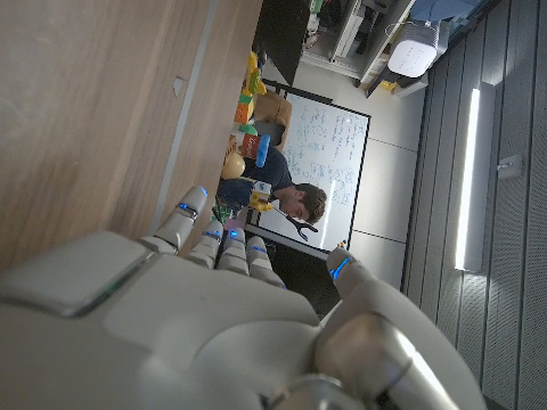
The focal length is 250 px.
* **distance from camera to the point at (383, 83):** 91 inches.
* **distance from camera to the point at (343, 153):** 81 inches.
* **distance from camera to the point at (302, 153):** 81 inches.
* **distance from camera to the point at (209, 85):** 13 inches.
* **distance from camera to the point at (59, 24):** 4 inches.
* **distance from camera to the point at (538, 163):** 49 inches.
